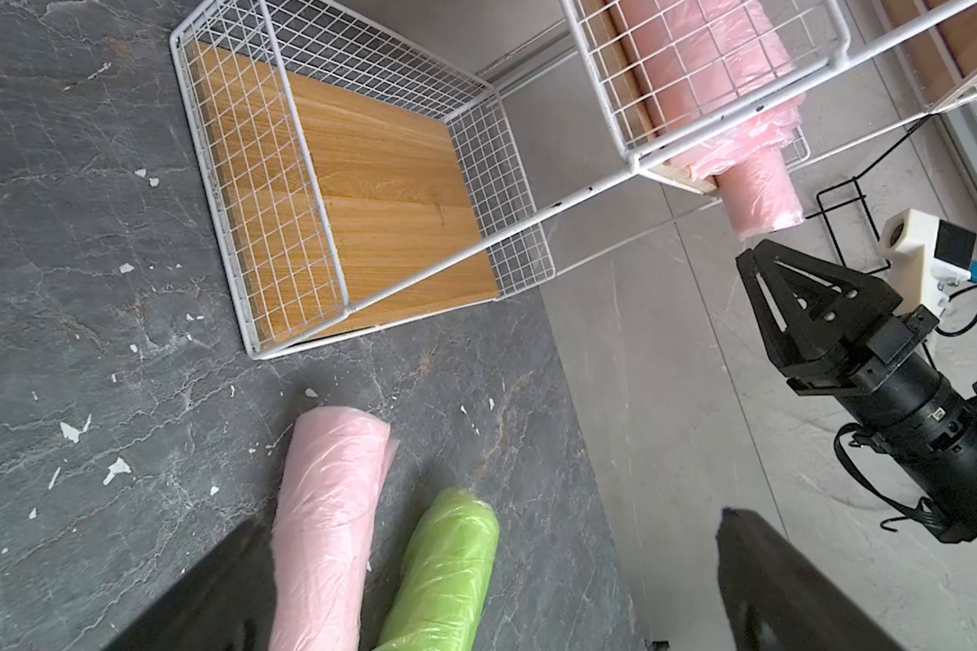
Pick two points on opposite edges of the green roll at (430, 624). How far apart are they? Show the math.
Actual size ≈ 5.1 cm
Edges: (390, 612), (474, 637)
Size in pixels = √((474 - 390)² + (637 - 612)²) = 88 px
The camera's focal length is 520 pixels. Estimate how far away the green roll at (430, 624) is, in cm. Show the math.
Depth = focal length × actual size / size in pixels = 520 × 5.1 / 88 = 30.1 cm
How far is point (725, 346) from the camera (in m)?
0.632
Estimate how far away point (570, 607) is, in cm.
49.4
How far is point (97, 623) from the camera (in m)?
0.209
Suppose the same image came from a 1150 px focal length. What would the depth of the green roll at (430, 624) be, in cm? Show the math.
Depth = focal length × actual size / size in pixels = 1150 × 5.1 / 88 = 66.6 cm
